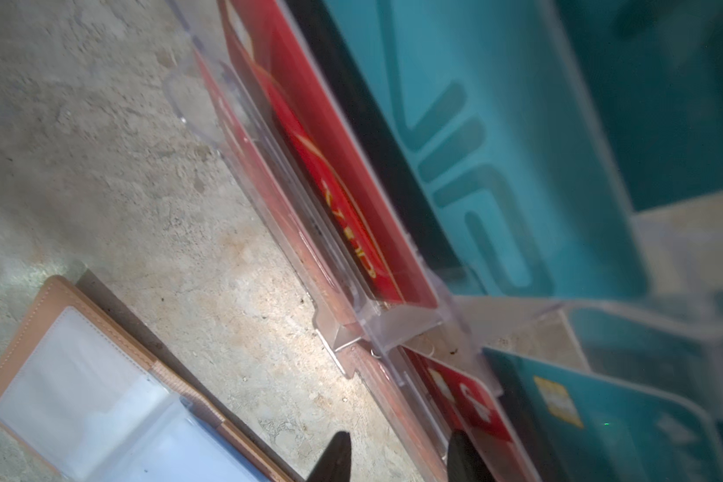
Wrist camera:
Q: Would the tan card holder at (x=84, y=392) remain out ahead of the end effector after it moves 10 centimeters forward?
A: No
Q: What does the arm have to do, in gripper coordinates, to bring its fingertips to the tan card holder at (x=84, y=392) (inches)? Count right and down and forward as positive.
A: [-6.3, 1.1, 2.0]
